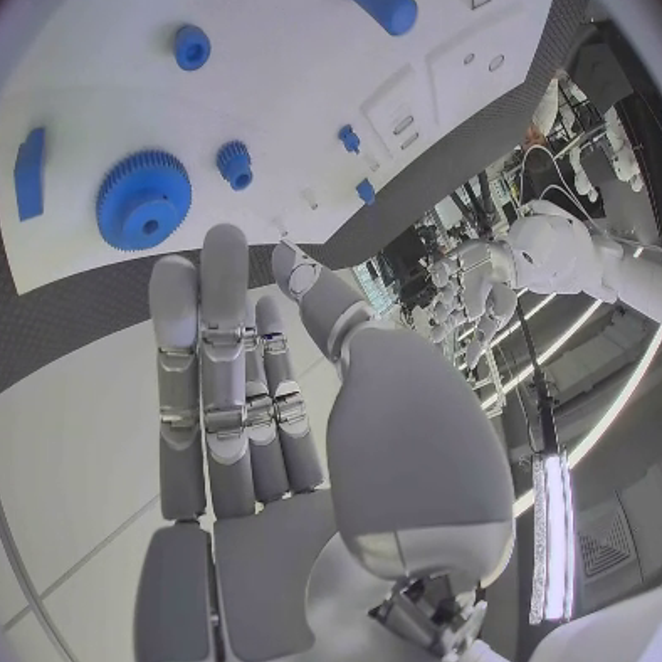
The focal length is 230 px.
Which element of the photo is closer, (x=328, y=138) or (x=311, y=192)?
(x=328, y=138)

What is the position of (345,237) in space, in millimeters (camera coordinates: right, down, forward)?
(29, -155, 457)

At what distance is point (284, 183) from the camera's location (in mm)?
199

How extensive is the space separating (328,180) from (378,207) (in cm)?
19.9

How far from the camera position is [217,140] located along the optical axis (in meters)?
0.12

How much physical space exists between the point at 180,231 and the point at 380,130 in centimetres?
19.5

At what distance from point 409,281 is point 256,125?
1.96 metres

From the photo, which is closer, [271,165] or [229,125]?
[229,125]

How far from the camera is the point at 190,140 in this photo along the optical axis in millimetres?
103

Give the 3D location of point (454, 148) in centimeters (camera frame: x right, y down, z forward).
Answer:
(21.6, -26.3, 32.4)

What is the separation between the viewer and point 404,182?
0.36m

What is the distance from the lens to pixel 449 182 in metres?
0.48

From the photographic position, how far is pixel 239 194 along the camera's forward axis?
6.80 inches

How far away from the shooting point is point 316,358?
1.38 meters

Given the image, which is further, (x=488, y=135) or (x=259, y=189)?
(x=488, y=135)

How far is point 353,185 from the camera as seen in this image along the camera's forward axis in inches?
10.94

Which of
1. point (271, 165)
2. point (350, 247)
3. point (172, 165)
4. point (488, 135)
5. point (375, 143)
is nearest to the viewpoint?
point (172, 165)

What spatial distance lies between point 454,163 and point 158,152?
49.2 cm

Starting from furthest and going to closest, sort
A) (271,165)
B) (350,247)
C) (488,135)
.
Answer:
(350,247), (488,135), (271,165)

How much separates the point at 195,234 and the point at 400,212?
0.46m

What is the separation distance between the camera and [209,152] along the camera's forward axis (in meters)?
0.12

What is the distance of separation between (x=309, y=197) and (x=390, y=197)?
220 mm

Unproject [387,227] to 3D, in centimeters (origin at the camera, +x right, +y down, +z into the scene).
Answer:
(14.7, -21.9, 56.9)
